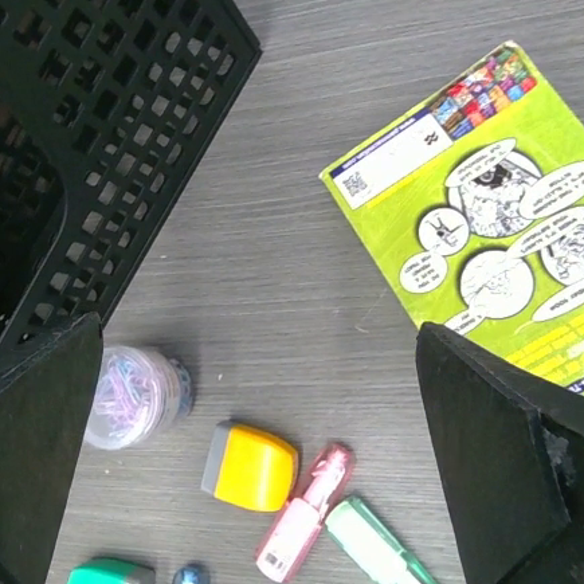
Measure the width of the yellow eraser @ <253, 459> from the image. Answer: 0.053 m.
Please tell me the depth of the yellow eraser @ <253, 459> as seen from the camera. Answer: 0.338 m.
